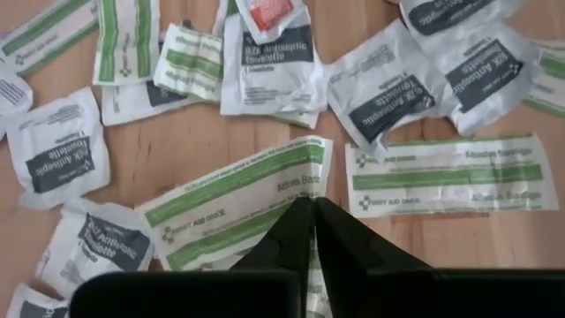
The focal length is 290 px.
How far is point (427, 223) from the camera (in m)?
0.128
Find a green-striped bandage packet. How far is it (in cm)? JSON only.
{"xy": [40, 40], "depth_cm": 16.2}
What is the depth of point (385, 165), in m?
0.132
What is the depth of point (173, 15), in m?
0.156
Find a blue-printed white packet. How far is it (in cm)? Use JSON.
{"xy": [487, 64], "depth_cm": 13.4}
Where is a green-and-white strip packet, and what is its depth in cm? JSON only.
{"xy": [487, 175], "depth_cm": 12.8}
